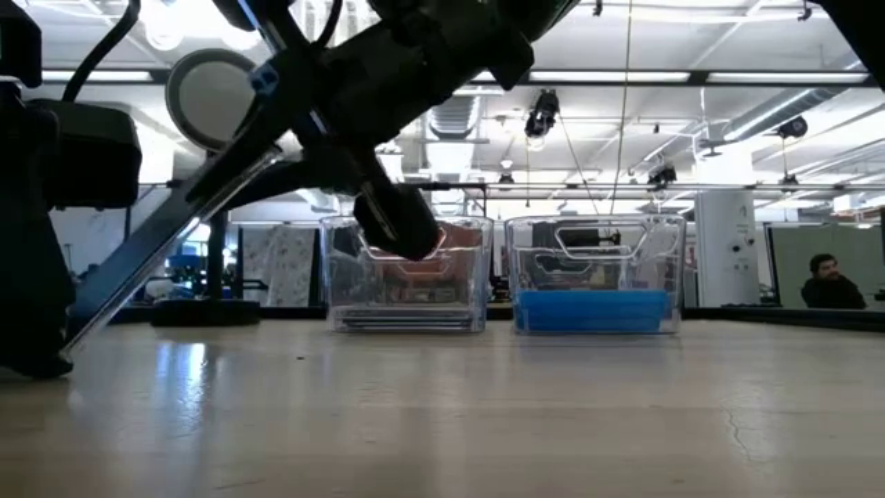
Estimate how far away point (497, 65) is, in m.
0.300
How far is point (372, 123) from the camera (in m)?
0.241
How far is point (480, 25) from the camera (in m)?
0.263
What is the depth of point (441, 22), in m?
0.250
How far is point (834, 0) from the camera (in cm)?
36.1
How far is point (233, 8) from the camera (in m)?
0.238
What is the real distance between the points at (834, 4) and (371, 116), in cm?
39.5
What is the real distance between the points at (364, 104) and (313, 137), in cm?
8.9
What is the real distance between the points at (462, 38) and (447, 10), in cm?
1.7
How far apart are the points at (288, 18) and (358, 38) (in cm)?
3.5
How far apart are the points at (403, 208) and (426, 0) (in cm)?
11.9
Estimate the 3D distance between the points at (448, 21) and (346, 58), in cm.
6.8
